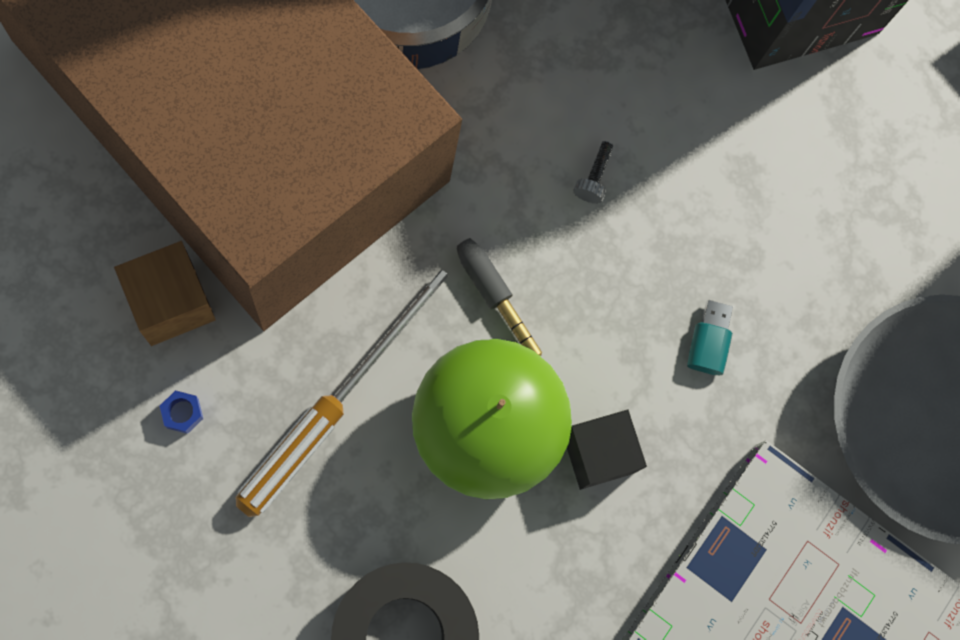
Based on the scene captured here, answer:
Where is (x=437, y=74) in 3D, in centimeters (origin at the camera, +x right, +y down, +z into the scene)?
(-2.0, -11.6, 59.2)

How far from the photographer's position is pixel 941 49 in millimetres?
620

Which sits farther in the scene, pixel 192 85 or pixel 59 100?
pixel 59 100

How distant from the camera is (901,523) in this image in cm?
53.6

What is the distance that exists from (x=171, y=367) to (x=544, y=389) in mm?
168

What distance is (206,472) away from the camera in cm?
54.0

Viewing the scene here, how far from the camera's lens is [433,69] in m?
0.593

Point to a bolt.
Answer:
(592, 184)

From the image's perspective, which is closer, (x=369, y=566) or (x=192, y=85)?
(x=192, y=85)

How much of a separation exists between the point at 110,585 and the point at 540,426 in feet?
0.637

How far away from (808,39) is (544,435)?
0.783 ft

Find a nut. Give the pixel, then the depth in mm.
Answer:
(172,402), 539 mm

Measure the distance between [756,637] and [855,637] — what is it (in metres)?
0.043

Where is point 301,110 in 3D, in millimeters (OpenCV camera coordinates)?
(-72, -84, 501)

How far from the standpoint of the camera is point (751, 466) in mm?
546

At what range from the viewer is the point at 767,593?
53.4 cm

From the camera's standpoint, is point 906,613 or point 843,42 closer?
point 906,613

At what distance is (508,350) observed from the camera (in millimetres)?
511

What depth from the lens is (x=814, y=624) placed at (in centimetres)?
53.3
